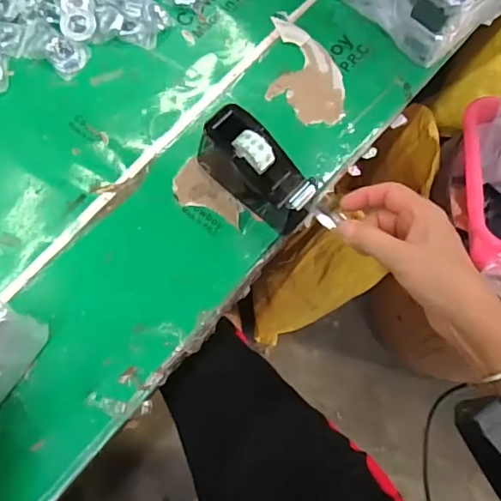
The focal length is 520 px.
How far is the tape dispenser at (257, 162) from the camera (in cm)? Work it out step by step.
Edges: (208, 120), (305, 218)
Real span ≈ 12.6 cm
Apparent span = sqrt((305 - 208)^2 + (218 - 120)^2) = 138 px
Distance = focal length * real span / apparent span = 520 * 12.6 / 138 = 47.5 cm
